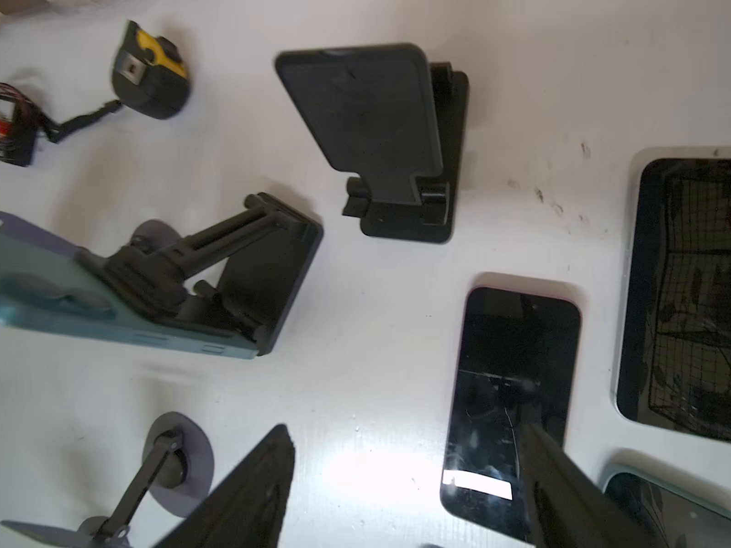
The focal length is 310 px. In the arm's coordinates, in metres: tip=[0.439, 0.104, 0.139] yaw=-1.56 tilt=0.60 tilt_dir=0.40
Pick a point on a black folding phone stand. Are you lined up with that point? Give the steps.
Black folding phone stand: pixel (378, 103)
Spot straight below the gripper: (449, 356)
Gap right in the image ≈ -0.018 m
Gap up in the image ≈ 0.120 m
Image right, in the arm's axes = (cos(yaw), sin(yaw)) = (cos(-1.56), sin(-1.56)) = (0.011, -1.000)
Image up, in the arm's axes = (-sin(yaw), cos(yaw)) = (1.000, 0.011)
Move = gap right × image right + gap up × image up = -0.018 × (0.011, -1.000) + 0.120 × (1.000, 0.011) = (0.120, 0.019) m
New position = tip + move = (0.439, 0.104) + (0.120, 0.019) = (0.559, 0.123) m
Distance to move = √(0.120² + 0.019²) = 0.121 m
Lined up (within 0.02 m)? 0.121 ≥ 0.02, so no
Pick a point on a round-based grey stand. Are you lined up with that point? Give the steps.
Round-based grey stand: pixel (177, 495)
Spot straight below the gripper: (449, 356)
Gap right in the image ≈ -0.250 m
Gap up in the image ≈ -0.129 m
Image right, in the arm's axes = (cos(yaw), sin(yaw)) = (cos(-1.56), sin(-1.56)) = (0.011, -1.000)
Image up, in the arm's axes = (-sin(yaw), cos(yaw)) = (1.000, 0.011)
Move = gap right × image right + gap up × image up = -0.250 × (0.011, -1.000) + (-0.129) × (1.000, 0.011) = (-0.132, 0.249) m
New position = tip + move = (0.439, 0.104) + (-0.132, 0.249) = (0.307, 0.353) m
Distance to move = √((-0.132)² + 0.249²) = 0.282 m
Lined up (within 0.02 m)? 0.282 ≥ 0.02, so no
